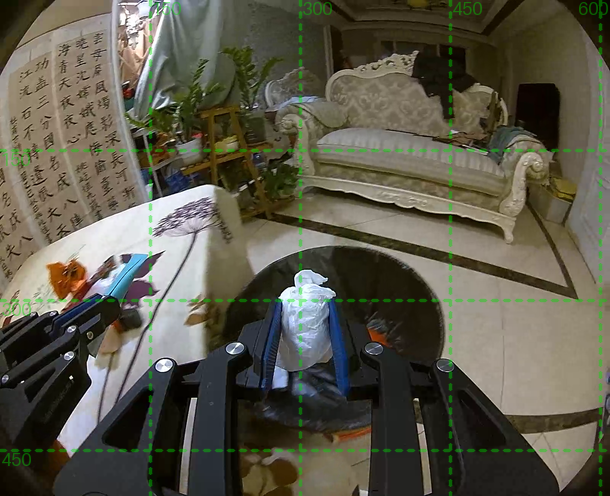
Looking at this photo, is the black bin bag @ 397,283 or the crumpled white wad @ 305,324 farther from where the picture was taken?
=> The black bin bag
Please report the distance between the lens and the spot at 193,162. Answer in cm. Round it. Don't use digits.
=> One hundred fourteen centimetres
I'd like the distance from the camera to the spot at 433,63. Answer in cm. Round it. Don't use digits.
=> One hundred twenty-five centimetres
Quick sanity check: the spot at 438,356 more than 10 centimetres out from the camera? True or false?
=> True
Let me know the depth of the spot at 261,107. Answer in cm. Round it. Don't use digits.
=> Two hundred sixty-three centimetres
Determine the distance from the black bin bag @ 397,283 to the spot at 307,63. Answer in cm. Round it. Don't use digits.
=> Four hundred twenty-six centimetres
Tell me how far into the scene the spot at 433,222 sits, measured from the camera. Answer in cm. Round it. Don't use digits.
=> One hundred thirty-seven centimetres
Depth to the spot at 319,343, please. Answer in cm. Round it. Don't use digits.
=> Eleven centimetres
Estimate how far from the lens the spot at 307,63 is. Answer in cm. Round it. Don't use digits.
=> Three hundred fifteen centimetres
